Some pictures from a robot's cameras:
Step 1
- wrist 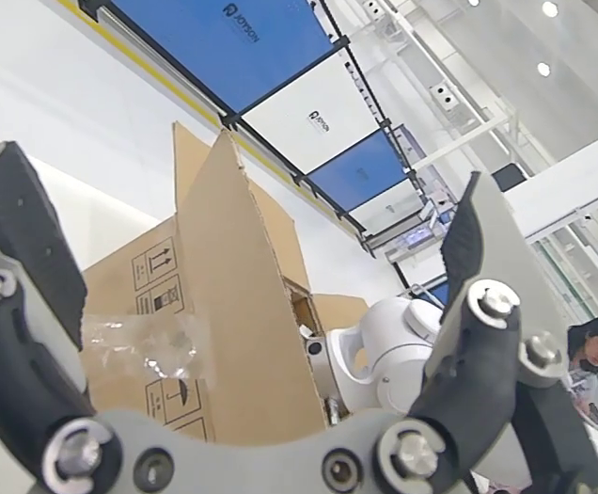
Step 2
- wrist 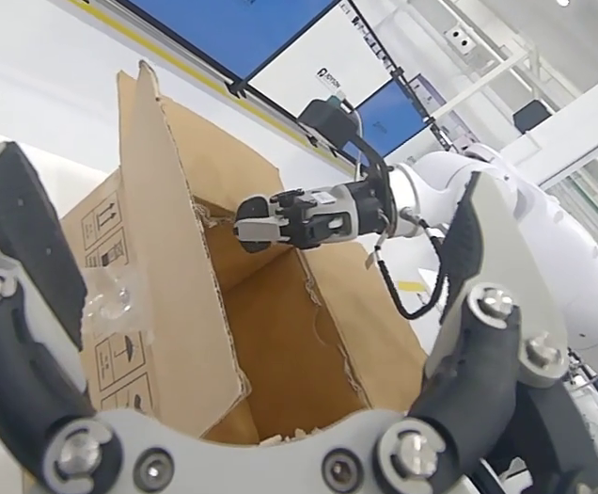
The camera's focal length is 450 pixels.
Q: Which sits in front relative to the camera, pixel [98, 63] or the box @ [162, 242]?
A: The box @ [162, 242].
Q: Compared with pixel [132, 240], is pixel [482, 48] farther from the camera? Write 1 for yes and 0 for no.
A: 1
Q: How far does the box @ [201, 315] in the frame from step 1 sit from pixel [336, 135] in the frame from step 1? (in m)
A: 4.00 meters.
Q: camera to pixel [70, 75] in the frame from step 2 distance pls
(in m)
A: 1.68 meters.
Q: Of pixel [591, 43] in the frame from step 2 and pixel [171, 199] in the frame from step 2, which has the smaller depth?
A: Pixel [171, 199] in the frame from step 2.
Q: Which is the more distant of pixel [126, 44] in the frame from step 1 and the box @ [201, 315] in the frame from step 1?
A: Pixel [126, 44] in the frame from step 1.
